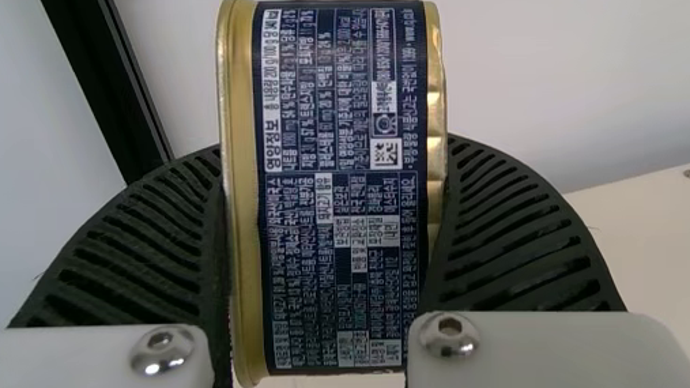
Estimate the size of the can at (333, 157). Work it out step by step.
True size: about 7.8 cm
Edge pixels: (327, 2), (343, 372)
Size in pixels = sqrt((343 - 327)^2 + (372 - 2)^2) = 370 px
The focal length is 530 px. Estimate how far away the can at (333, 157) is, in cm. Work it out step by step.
Depth = focal length * true size / size in pixels = 530 * 7.8 / 370 = 11.2 cm
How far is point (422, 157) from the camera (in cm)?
10.7
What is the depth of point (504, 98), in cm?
61.0
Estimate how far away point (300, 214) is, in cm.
10.7
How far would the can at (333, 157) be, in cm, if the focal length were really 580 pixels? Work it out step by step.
Depth = focal length * true size / size in pixels = 580 * 7.8 / 370 = 12.2 cm
